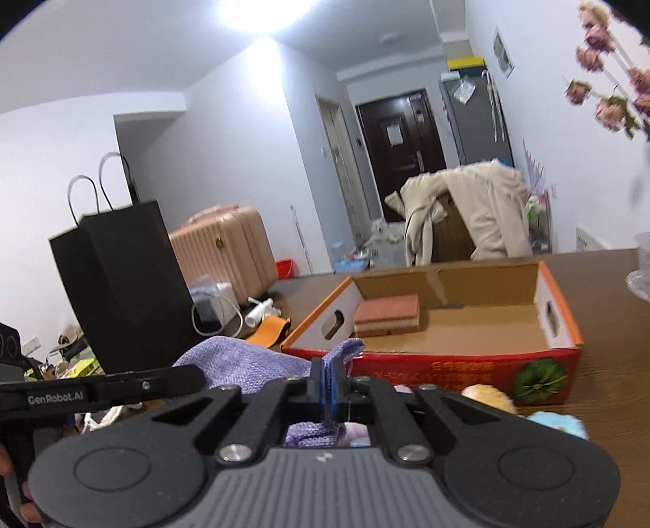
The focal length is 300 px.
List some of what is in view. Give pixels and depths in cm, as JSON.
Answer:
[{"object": "red cardboard box", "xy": [447, 369], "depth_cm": 26.9}]

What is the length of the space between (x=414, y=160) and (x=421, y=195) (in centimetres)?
365.4

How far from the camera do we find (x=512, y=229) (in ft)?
3.089

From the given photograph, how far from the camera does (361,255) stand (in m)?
3.267

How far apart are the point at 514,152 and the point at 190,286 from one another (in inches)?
112.79

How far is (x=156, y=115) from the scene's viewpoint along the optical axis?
265.0cm

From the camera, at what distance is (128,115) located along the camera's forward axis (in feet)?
7.417

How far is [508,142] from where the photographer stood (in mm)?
2241

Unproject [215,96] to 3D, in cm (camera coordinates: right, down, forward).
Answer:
(-125.1, -220.6, 267.9)

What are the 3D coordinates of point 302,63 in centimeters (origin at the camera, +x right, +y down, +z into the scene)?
(-28.9, -273.0, 281.7)

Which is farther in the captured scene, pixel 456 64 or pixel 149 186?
pixel 149 186

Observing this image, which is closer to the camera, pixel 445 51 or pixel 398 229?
pixel 445 51

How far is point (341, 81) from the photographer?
3.830 meters

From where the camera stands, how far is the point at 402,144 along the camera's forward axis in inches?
164.27

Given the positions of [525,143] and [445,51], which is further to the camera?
[445,51]

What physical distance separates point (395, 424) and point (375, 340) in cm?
38.2

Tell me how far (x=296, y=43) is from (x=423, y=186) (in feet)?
9.425

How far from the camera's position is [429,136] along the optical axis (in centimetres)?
395.4
